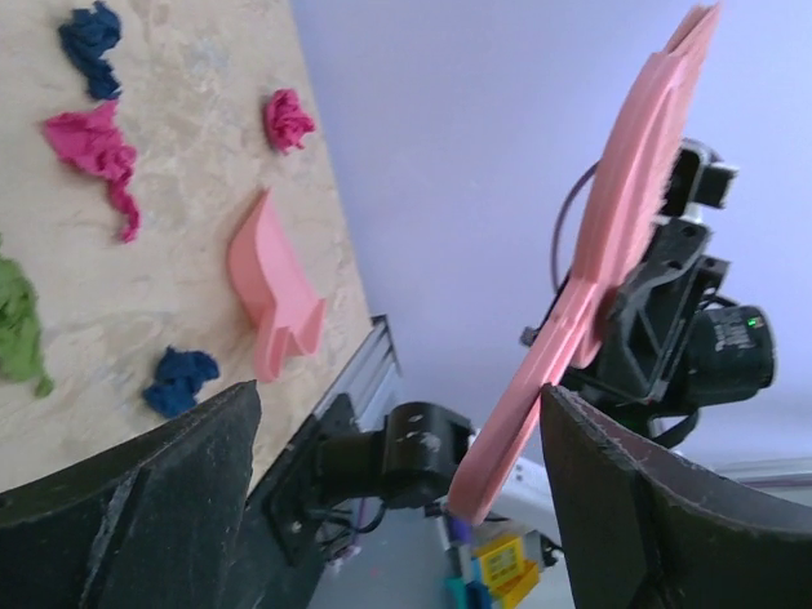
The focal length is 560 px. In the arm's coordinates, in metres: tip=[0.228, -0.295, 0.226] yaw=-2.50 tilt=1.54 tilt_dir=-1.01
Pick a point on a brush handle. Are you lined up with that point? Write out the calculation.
Brush handle: at (518, 429)
Where the gripper would land if lowered straight down: left of the image
Offset right in the image ≈ 0.019 m
Offset up in the image ≈ -0.006 m
Image right, in the arm's axes = (cos(yaw), sin(yaw)) = (cos(-2.50), sin(-2.50)) = (-0.801, -0.598)
Image up, in the arm's axes = (-sin(yaw), cos(yaw)) = (0.598, -0.801)
Move = offset right × image right + offset up × image up = 0.019 × (-0.801, -0.598) + (-0.006) × (0.598, -0.801) = (-0.019, -0.007) m
Goal = tip + move = (0.228, -0.295) + (-0.019, -0.007) = (0.209, -0.302) m
Distance to move = √((-0.019)² + (-0.007)²) = 0.02025 m
Lined up (within 0.02 m)? 0.02025 ≥ 0.02, so no
